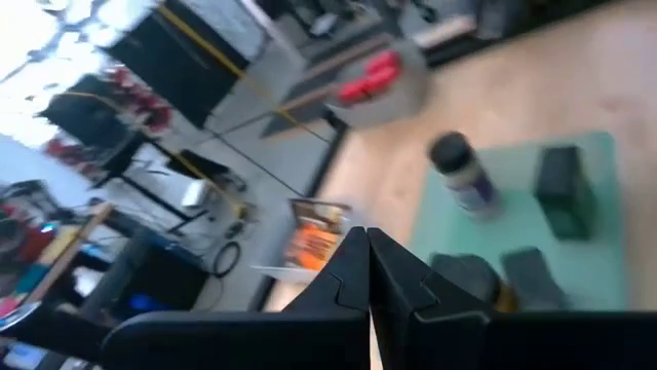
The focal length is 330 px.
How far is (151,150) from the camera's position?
325.4 cm

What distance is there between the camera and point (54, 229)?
2.525 metres

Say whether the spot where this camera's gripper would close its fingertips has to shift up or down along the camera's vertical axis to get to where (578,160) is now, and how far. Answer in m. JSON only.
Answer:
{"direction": "up", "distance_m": 0.043}

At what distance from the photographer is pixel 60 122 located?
255.7cm

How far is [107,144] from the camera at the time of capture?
2760mm

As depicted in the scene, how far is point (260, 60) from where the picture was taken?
5954 mm

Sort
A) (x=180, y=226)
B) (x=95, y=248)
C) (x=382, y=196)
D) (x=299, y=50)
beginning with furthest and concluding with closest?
(x=299, y=50)
(x=180, y=226)
(x=95, y=248)
(x=382, y=196)

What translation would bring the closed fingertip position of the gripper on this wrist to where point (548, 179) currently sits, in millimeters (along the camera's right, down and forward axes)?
(185, -27, 186)

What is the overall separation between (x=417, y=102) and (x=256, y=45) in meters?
5.865

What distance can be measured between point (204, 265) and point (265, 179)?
87.1 cm

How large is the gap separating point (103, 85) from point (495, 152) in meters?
3.195

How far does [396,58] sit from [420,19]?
2.592 meters

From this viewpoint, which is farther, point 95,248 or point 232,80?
point 232,80

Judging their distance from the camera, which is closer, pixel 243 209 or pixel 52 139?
pixel 243 209

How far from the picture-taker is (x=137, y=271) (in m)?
2.191

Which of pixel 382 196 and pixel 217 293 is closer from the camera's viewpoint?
pixel 382 196

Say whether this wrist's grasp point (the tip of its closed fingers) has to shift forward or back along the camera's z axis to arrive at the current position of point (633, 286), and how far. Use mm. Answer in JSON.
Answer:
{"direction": "forward", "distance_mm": 168}

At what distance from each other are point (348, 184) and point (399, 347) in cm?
56.1

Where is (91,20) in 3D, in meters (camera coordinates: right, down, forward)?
(-2.881, -2.019, 3.958)

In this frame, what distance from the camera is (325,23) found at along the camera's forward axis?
14.450 ft

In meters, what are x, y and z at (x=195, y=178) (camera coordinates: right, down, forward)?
(-1.350, -0.097, 3.301)

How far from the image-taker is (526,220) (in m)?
0.371

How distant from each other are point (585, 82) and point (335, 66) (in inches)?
132.82

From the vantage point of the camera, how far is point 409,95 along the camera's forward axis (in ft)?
2.021

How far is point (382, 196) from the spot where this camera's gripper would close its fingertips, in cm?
44.3

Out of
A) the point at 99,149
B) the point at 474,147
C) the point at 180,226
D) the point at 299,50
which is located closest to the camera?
the point at 474,147

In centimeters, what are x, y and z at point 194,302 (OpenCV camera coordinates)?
(-100.0, 83.7, 242.0)
